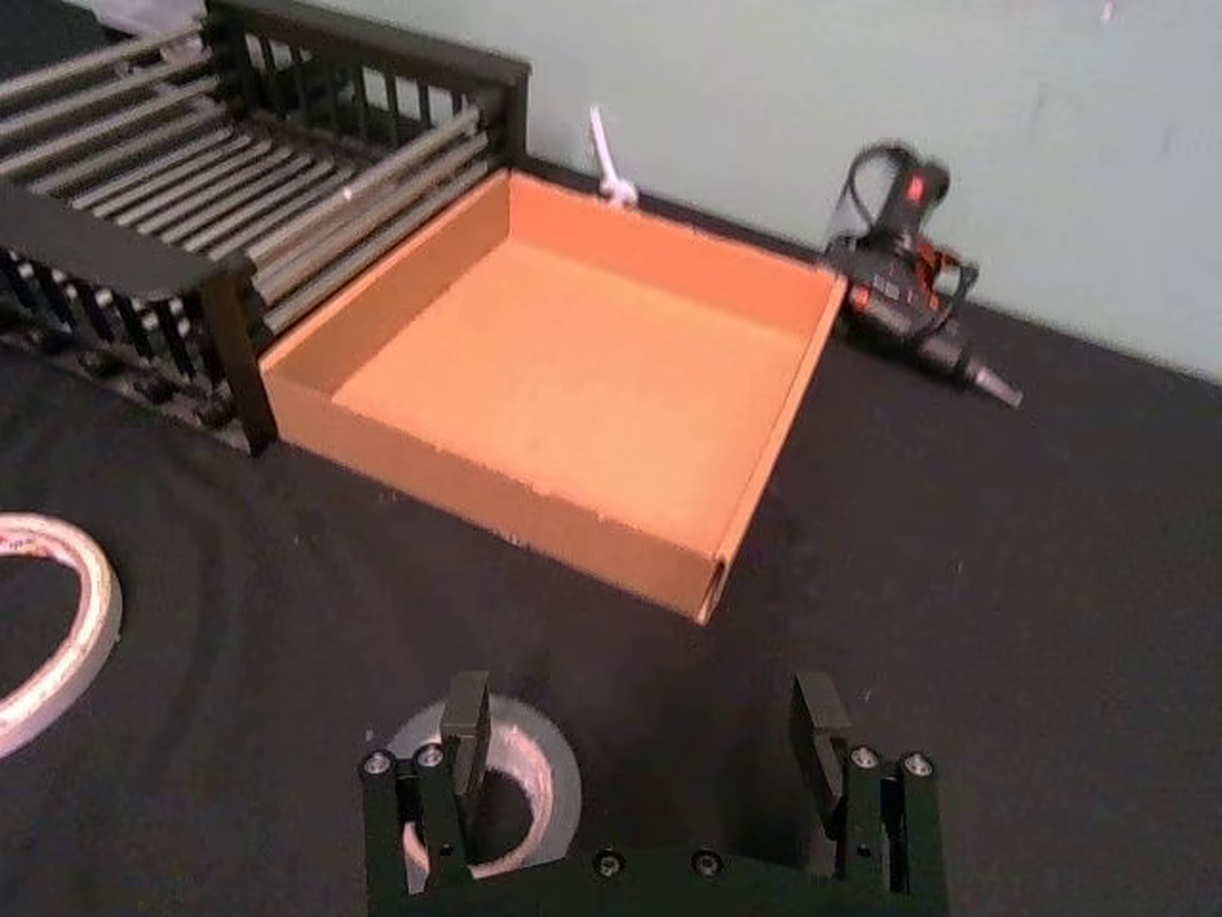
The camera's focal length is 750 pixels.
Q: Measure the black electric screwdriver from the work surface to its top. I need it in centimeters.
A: 6.6
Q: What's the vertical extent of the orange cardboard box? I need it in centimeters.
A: 3.7
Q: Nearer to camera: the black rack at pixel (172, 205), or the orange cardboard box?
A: orange cardboard box
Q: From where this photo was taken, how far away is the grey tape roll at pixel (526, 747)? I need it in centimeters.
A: 23.0
